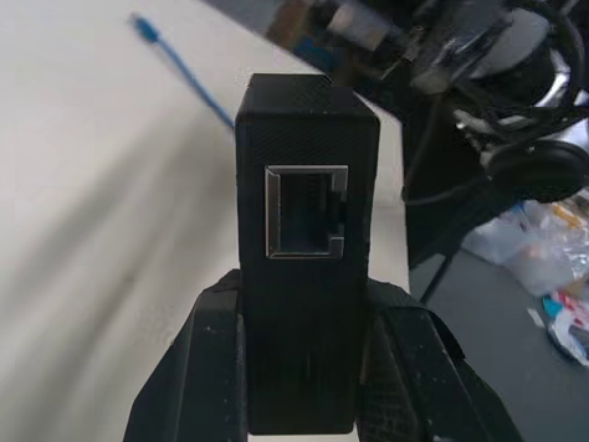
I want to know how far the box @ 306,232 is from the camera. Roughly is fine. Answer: 3in
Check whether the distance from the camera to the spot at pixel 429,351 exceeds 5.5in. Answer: No
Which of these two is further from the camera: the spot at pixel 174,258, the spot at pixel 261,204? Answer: The spot at pixel 174,258
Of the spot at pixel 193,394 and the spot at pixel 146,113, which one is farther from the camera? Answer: The spot at pixel 146,113
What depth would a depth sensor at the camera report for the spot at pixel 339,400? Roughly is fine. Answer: 3in
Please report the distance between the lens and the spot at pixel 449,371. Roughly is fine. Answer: 3in
